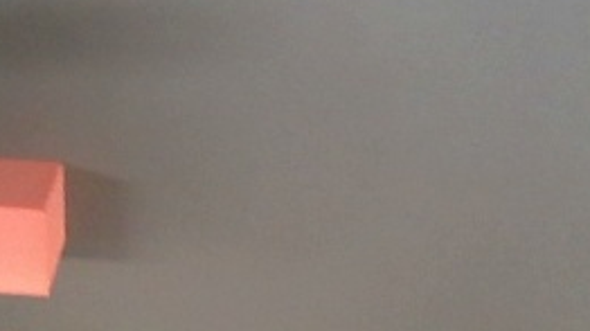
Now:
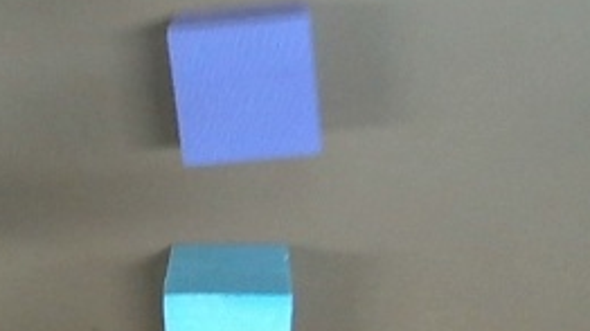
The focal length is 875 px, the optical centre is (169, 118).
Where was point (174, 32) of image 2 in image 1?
out of view
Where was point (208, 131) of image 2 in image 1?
out of view
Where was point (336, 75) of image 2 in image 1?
out of view
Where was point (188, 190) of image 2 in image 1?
out of view
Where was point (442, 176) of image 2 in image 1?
out of view
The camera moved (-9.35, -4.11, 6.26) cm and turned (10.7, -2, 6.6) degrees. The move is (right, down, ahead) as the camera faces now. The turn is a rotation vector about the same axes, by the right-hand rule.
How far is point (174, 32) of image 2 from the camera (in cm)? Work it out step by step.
Match in image 1: out of view, so can't triangulate
Depth by eye ≈ 35.7 cm
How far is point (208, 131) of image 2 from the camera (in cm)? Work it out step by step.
Match in image 1: out of view, so can't triangulate
Depth by eye ≈ 36.5 cm
